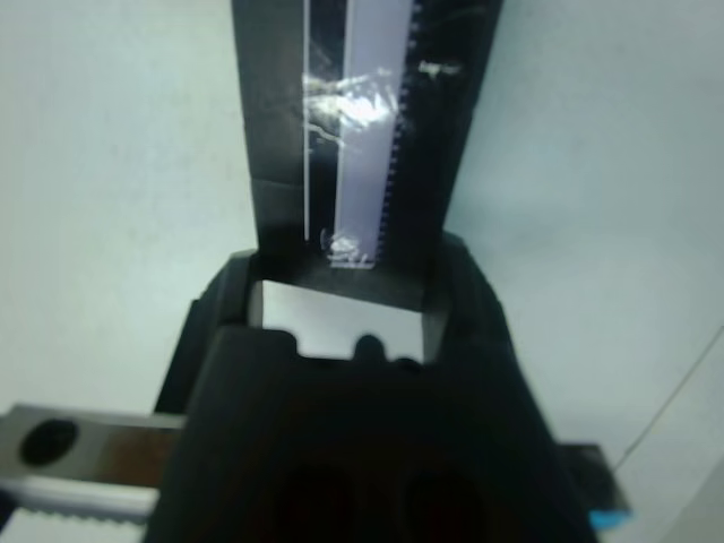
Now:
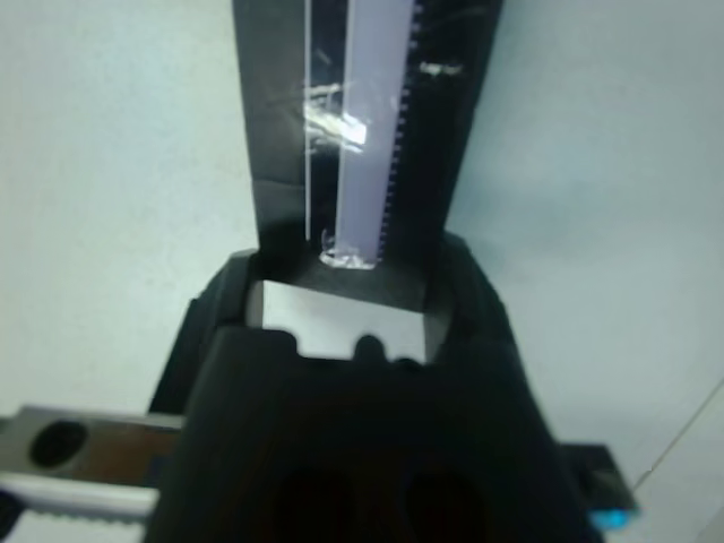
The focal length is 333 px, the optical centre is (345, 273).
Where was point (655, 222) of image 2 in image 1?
[648, 172]
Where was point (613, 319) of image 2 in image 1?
[604, 272]
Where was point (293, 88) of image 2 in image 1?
moved
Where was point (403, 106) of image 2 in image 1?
moved
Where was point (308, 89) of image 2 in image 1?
moved
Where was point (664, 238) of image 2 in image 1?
[655, 189]
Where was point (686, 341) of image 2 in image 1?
[672, 298]
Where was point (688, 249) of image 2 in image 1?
[677, 203]
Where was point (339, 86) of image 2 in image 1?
moved
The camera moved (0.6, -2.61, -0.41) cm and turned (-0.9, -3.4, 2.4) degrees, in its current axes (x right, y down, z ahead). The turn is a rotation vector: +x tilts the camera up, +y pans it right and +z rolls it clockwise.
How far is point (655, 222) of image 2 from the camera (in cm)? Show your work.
Match in image 1: (648, 172)
Lens distortion: small
Without the rotation = (648, 172) rotated by (0.9, 3.4, -2.4) degrees = (683, 146)
Disparity in y = 146 - 222 = -76 px
Pixels from centre = 146 - 273 = -127 px
Depth = (focal length * move down - pixels from centre * move ahead) / disparity = (333 * (-2.61) - (-127) * (-0.41)) / (-76) = (-869.13 - 52.07) / (-76) = -921.2 / (-76) = 12.1 cm
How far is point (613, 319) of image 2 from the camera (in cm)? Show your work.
Match in image 1: (604, 272)
Lens distortion: small
Without the rotation = (604, 272) rotated by (0.9, 3.4, -2.4) degrees = (637, 255)
Disparity in y = 255 - 319 = -64 px
Pixels from centre = 255 - 273 = -18 px
Depth = (focal length * move down - pixels from centre * move ahead) / disparity = (333 * (-2.61) - (-18) * (-0.41)) / (-64) = (-869.13 - 7.38) / (-64) = -876.51 / (-64) = 13.7 cm
